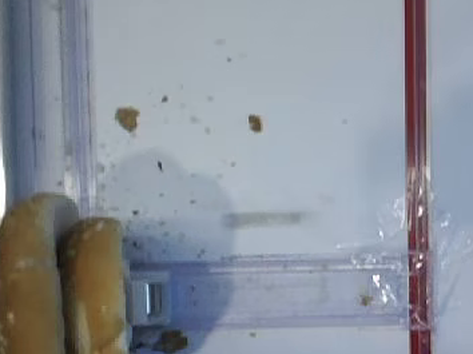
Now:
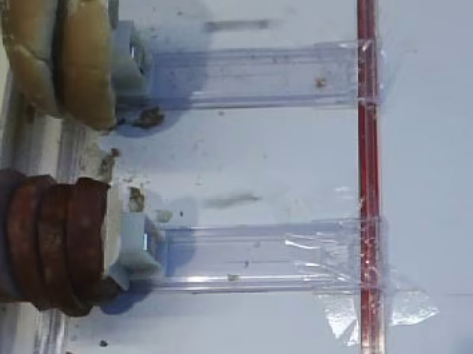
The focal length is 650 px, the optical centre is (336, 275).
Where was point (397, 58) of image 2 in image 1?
[454, 264]
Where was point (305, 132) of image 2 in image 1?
out of view
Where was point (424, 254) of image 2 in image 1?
out of view
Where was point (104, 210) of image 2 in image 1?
out of view
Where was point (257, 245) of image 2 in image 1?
out of view
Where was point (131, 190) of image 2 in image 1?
out of view
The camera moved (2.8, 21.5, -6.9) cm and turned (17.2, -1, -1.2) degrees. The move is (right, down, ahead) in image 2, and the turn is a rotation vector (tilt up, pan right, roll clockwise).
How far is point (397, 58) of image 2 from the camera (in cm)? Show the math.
Match in image 1: (454, 264)
Lens distortion: small
With the camera's turn undone = (454, 264) rotated by (-17.2, 1, 1.2) degrees = (469, 467)
Parallax in y = 467 - 58 = 409 px
Pixels from centre = 467 - 275 = 192 px
Depth = (focal length × move down - pixels from centre × move ahead) / parallax = (650 × 21.5 - 192 × (-6.9)) / 409 = (13975 - (-1324.8)) / 409 = 15299.8 / 409 = 37.4 cm
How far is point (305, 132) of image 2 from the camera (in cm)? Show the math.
Match in image 1: out of view, so can't triangulate
Depth ≈ 36.5 cm
